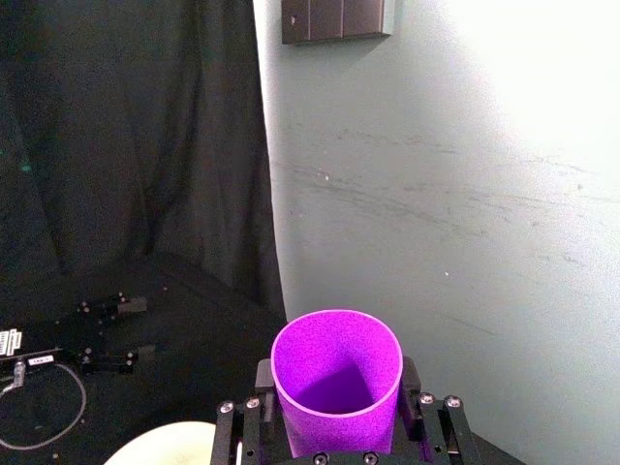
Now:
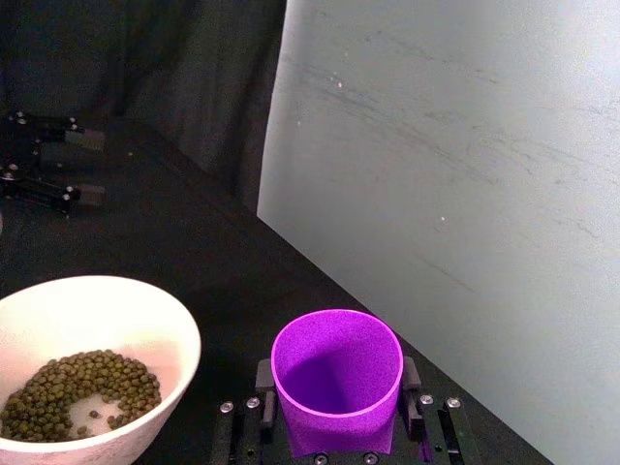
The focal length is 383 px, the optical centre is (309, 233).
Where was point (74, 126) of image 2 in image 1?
[122, 299]
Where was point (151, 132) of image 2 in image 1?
[178, 260]
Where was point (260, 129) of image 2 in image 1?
[268, 231]
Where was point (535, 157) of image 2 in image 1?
[507, 207]
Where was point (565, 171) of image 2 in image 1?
[536, 214]
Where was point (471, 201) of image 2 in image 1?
[466, 255]
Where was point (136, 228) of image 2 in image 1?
[184, 359]
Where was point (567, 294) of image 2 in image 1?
[578, 321]
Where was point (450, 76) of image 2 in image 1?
[415, 154]
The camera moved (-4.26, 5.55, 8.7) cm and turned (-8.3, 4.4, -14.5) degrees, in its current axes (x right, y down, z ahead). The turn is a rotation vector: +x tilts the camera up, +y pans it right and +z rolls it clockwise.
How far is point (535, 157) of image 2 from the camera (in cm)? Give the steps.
Match in image 1: (507, 207)
Lens distortion: small
Corrected for the turn = (507, 207) rotated by (8.3, -4.4, 14.5) degrees = (480, 199)
Shift in x = 480 − 535 = -55 px
Pixels from centre = 480 − 309 = 171 px
Depth = (focal length × move right − pixels from centre × move ahead) ÷ shift = (383 × (-4.26) − 171 × 8.7) ÷ (-55) = (-1631.58 − 1487.7) ÷ (-55) = -3119.28 ÷ (-55) = 56.7 cm
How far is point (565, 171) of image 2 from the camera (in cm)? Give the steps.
Match in image 1: (536, 214)
Lens distortion: small
Corrected for the turn = (536, 214) rotated by (8.3, -4.4, 14.5) degrees = (504, 213)
Shift in x = 504 − 565 = -61 px
Pixels from centre = 504 − 309 = 195 px
Depth = (focal length × move right − pixels from centre × move ahead) ÷ shift = (383 × (-4.26) − 195 × 8.7) ÷ (-61) = (-1631.58 − 1696.5) ÷ (-61) = -3328.08 ÷ (-61) = 54.6 cm
